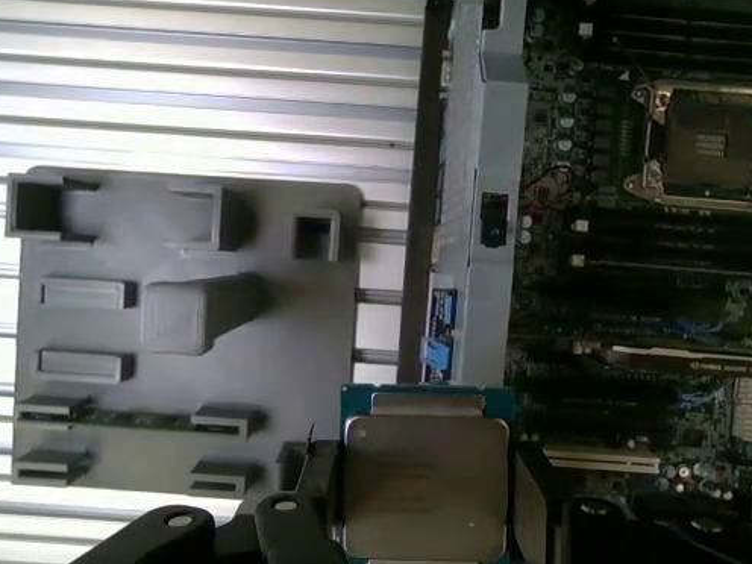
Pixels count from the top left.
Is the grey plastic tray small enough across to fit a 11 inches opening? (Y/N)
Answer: Y
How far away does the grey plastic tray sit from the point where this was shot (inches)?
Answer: 9.8 inches
